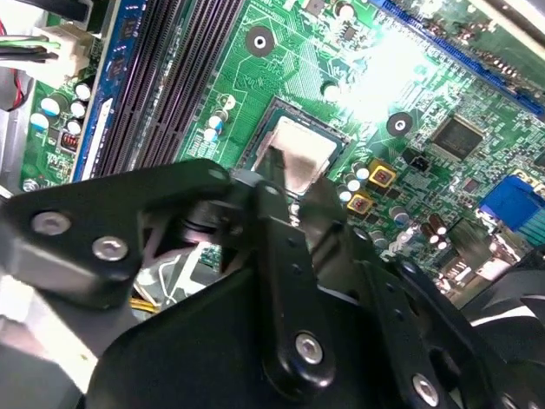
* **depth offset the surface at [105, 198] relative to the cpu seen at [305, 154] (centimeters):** -9
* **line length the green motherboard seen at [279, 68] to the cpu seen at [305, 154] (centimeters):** 4
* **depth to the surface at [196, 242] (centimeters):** 11
